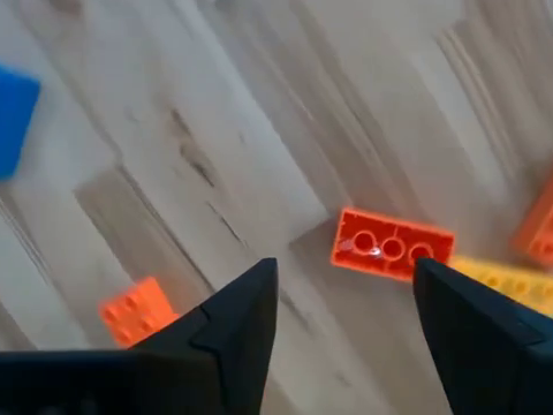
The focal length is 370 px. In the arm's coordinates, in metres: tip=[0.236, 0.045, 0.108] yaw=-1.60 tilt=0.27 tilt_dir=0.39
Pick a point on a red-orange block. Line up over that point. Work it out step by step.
Red-orange block: pixel (392, 244)
Going straight down, the gripper lands at: (353, 221)
Gap right in the picture ≈ 0.021 m
Gap up in the picture ≈ -0.012 m
Picture right, in the arm's axes = (cos(yaw), sin(yaw)) = (cos(-1.60), sin(-1.60)) = (-0.029, -1.000)
Picture up, in the arm's axes = (-sin(yaw), cos(yaw)) = (1.000, -0.029)
Move = gap right * picture right + gap up * picture up = 0.021 * (-0.029, -1.000) + (-0.012) * (1.000, -0.029) = (-0.013, -0.021) m
New position = tip + move = (0.236, 0.045) + (-0.013, -0.021) = (0.223, 0.024) m
Distance to move = sqrt((-0.013)^2 + (-0.021)^2) = 0.025 m
Lined up before the move (within 0.02 m)? 0.025 >= 0.02, so no
